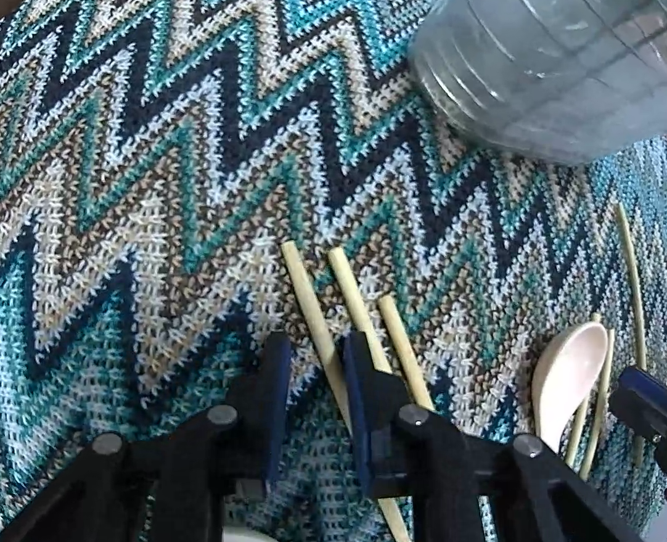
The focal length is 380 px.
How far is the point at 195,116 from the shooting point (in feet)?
0.40

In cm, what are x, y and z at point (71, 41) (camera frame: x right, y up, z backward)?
(-10.8, 9.3, -10.7)

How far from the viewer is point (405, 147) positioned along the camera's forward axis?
14.9 centimetres

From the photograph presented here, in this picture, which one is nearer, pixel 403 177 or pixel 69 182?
pixel 69 182

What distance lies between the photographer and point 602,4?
0.07 m

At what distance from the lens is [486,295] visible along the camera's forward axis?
0.15 meters

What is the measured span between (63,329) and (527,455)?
0.442ft

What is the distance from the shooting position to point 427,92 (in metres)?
0.15

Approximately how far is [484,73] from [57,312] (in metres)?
0.17

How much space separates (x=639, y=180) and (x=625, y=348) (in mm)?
139

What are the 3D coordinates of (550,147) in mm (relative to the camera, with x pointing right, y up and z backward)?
(109, 59, -159)

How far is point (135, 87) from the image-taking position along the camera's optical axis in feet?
0.38

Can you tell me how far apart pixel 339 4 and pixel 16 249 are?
0.17 metres

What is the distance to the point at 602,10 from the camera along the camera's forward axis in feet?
0.23

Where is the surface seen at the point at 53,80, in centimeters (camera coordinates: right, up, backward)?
(-10.9, 7.3, -10.4)

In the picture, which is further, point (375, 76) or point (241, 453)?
point (375, 76)

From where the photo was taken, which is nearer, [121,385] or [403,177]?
[121,385]

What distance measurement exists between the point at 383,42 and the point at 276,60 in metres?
0.06

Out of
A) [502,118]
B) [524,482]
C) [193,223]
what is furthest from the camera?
[502,118]

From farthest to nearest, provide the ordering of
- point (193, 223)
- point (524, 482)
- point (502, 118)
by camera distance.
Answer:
point (502, 118) > point (193, 223) > point (524, 482)

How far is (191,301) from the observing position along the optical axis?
0.12m

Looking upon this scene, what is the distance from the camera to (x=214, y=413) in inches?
3.11

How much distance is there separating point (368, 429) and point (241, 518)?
7.2 centimetres
